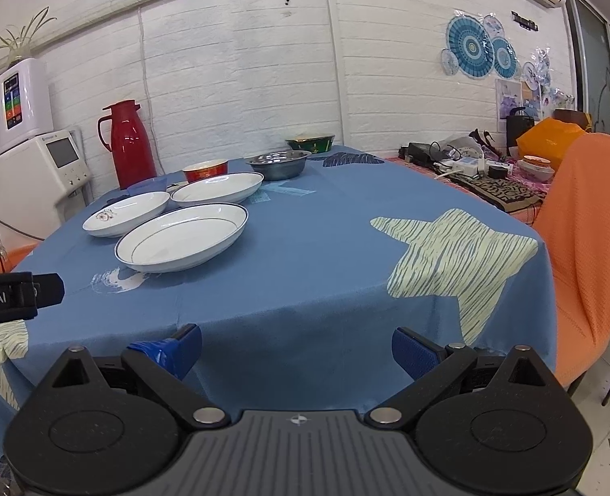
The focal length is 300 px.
depth to the spot at (237,1):
779 millimeters
far object the spot at (423,95) vs the spot at (289,233):
the spot at (423,95)
the spot at (114,325) range from camera:
237 millimeters
